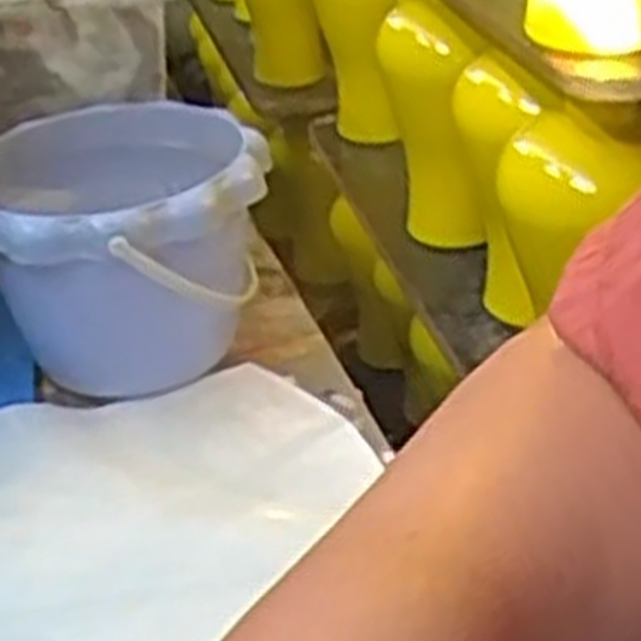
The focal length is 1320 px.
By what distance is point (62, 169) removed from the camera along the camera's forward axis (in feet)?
2.32

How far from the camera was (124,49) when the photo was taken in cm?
89.3

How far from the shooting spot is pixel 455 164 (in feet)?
2.99

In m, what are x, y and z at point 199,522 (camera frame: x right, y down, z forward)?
(-0.052, 0.087, 0.569)

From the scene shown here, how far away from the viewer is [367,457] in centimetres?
60.9

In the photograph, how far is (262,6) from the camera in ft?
4.28

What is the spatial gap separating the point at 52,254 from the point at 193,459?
0.12 m

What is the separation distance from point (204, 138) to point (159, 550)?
10.13 inches

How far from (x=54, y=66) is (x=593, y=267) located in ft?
1.93

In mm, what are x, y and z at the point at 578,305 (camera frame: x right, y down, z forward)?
(74, -4, 378)

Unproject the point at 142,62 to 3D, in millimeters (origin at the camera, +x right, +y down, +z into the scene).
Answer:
(-124, -179, 912)

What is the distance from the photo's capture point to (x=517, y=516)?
1.035ft

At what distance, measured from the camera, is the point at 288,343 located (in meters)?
0.71

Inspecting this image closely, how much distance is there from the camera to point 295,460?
61.0 cm

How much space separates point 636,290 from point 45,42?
0.61 m

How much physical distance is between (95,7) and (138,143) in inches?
6.59

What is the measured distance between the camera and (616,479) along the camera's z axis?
1.140ft

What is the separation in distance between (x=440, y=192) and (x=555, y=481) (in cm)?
61.8
